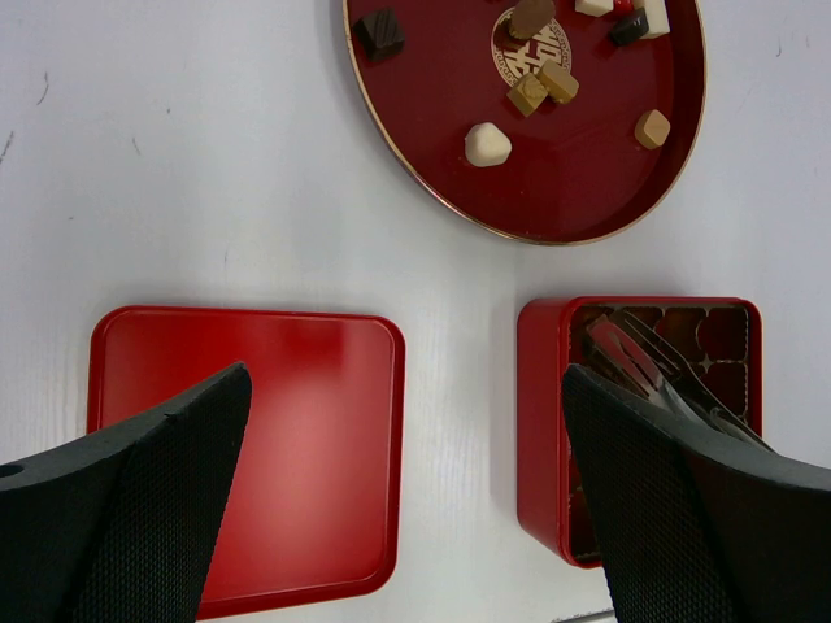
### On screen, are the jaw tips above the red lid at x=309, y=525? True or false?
true

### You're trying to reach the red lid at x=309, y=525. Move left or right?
left

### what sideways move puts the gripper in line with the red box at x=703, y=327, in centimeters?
right: 22.3

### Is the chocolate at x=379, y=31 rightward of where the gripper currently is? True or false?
false

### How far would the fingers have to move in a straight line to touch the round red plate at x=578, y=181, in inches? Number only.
12.0

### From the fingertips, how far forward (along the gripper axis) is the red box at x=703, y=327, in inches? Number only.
6.1

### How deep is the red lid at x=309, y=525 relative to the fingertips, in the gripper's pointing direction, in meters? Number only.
0.025

